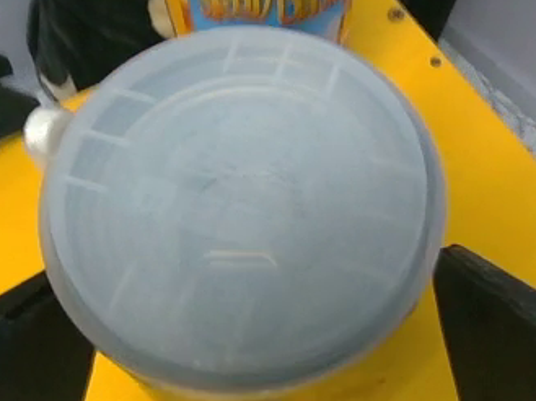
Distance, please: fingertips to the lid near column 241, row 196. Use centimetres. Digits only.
4.9
